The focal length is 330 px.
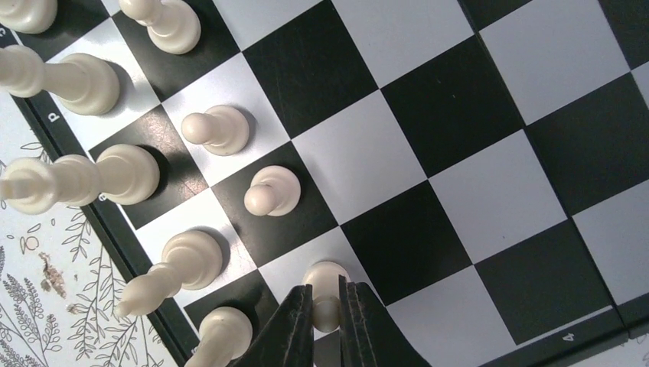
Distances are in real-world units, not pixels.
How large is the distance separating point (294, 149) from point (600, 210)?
0.315ft

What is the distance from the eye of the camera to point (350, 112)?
0.334 ft

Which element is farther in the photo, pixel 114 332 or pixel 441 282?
pixel 114 332

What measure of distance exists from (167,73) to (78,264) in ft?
0.30

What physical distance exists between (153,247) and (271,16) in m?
0.09

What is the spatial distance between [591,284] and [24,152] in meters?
0.21

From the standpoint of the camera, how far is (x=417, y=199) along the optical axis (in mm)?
104

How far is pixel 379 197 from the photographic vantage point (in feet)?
0.34

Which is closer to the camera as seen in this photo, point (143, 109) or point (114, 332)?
point (143, 109)

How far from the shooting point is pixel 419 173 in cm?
10.3

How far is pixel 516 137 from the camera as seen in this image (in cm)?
9.9

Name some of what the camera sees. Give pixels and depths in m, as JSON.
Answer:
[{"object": "cream pawn", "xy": [324, 281], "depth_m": 0.106}]

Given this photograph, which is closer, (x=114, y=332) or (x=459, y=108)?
(x=459, y=108)

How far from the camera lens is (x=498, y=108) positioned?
9.8cm

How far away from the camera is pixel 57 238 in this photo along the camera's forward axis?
0.444ft

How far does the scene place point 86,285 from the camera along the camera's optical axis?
13.7 cm

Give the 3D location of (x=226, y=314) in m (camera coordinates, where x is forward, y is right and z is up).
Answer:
(0.109, -0.033, -0.043)

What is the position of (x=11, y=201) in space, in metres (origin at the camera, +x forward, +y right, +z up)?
(0.071, -0.068, -0.003)
